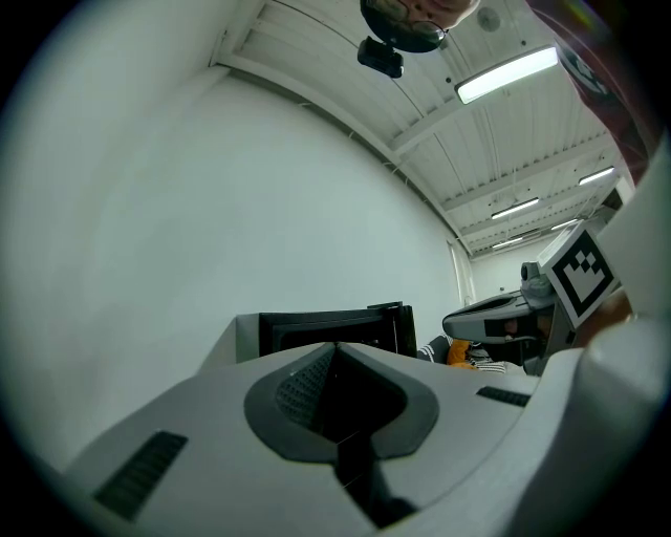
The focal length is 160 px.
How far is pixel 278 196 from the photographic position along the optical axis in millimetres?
794

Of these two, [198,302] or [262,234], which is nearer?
[198,302]

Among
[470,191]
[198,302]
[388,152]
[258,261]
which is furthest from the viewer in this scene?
[470,191]

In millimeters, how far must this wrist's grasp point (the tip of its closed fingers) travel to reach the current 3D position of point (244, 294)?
587

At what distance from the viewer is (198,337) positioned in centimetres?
42.2

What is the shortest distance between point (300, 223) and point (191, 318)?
66.3cm

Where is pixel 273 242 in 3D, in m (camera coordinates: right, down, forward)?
(-0.290, -0.118, 0.706)

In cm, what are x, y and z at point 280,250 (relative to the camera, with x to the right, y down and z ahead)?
(-25.8, -8.4, 71.9)

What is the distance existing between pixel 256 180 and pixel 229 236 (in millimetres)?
364

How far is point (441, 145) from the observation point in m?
1.91

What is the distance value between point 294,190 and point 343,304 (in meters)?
0.73

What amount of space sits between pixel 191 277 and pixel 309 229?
614mm

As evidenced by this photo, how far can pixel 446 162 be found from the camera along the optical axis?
87.06 inches

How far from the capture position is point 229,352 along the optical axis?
1.532ft

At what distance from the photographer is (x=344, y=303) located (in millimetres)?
869

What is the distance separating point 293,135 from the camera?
1024 mm

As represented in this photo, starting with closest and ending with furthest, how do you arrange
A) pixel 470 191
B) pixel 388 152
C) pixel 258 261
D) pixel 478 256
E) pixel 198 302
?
pixel 198 302
pixel 258 261
pixel 388 152
pixel 470 191
pixel 478 256

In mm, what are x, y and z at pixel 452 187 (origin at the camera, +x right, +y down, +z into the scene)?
(2576, -1783, 2795)

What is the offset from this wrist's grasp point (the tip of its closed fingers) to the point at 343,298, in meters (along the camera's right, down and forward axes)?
(0.037, 0.117, 0.766)

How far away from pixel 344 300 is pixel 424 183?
323.1cm

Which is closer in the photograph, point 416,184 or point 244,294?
point 244,294

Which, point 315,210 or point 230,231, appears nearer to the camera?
point 230,231

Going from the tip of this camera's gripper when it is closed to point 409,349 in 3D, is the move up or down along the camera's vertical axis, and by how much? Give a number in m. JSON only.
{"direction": "down", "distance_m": 0.188}

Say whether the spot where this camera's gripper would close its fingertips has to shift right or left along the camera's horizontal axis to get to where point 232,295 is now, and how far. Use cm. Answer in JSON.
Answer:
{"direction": "left", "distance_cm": 40.1}

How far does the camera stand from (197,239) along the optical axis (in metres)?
0.50

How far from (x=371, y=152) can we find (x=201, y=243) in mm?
2396

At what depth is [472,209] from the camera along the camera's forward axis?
3.37m
